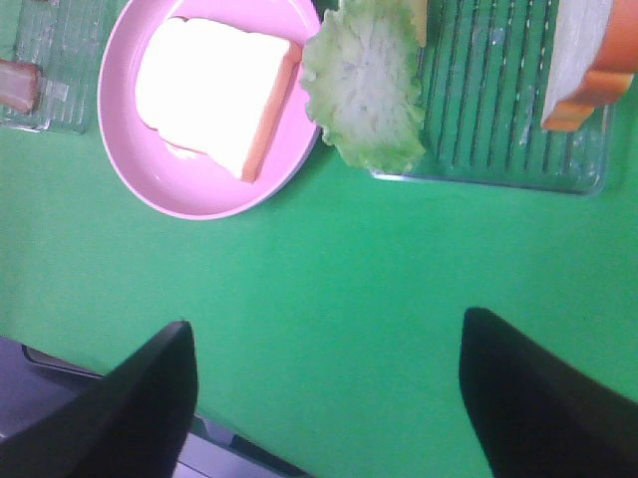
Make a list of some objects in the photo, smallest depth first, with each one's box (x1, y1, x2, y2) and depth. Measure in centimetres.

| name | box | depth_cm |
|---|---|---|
| white bread slice | [541, 0, 638, 131] | 20.6 |
| green lettuce leaf | [301, 0, 425, 172] | 29.1 |
| clear plastic tray | [373, 0, 612, 194] | 32.6 |
| white bread slice | [136, 17, 301, 182] | 37.8 |
| pink plate | [98, 0, 320, 219] | 40.9 |
| clear plastic tray | [0, 0, 114, 133] | 47.6 |
| white bread slice | [0, 59, 40, 114] | 49.3 |

